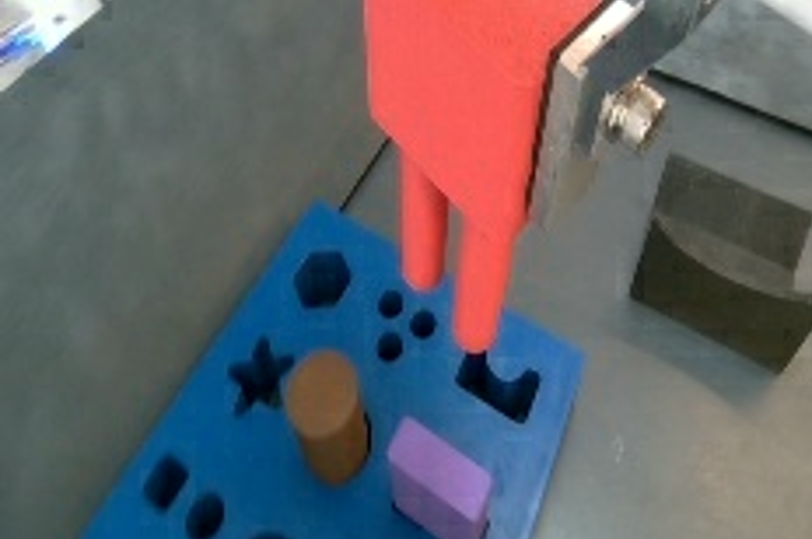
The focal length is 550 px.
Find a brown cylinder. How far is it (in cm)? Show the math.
Position in the image: (323, 407)
Edges: (293, 424), (361, 409)
Size in the image = √((361 − 293)² + (424 − 409)²) = 70 px
True size ≈ 3.7 cm
Depth = focal length × true size ÷ size in the image = 550 × 3.7 ÷ 70 = 29.1 cm
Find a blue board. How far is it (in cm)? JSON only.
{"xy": [215, 526], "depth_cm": 34.4}
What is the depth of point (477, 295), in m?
0.175
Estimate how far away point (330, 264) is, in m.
0.427
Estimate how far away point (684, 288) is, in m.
0.419
